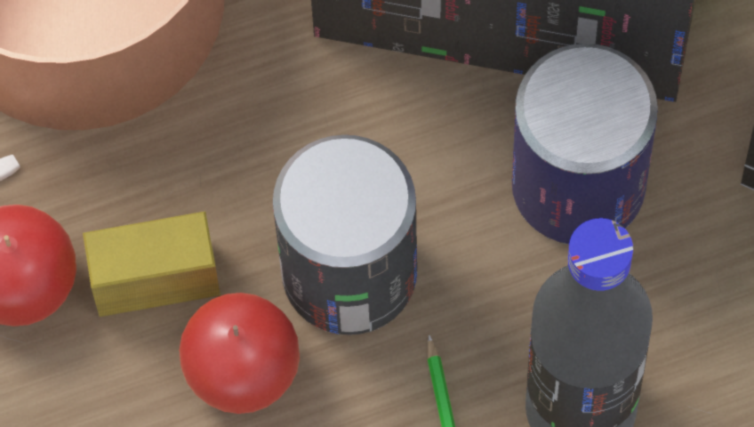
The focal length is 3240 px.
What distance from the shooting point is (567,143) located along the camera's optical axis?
5.515ft

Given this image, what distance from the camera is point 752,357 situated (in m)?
1.751

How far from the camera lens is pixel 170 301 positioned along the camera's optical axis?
176.3cm

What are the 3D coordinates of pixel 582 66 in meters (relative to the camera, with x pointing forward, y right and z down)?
(1.697, 0.108, -0.077)

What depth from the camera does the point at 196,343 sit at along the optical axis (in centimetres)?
170.5

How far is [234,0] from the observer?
183.8cm

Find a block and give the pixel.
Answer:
(151, 263)

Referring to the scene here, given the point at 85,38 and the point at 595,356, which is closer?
the point at 595,356

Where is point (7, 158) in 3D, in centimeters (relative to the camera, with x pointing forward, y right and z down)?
(179.7, -20.5, -3.0)

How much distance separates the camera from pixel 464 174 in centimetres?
179.5

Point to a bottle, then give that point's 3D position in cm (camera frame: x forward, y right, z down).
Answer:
(589, 335), at (158.2, 10.4, 6.0)

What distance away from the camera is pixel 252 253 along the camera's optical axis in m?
1.779

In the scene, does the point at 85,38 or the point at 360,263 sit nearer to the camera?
the point at 360,263

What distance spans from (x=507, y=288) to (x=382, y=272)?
109mm

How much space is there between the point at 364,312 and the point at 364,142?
0.327ft

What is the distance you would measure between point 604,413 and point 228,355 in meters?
0.199

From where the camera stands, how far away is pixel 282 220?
1669 millimetres

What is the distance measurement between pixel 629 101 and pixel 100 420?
33.2 centimetres
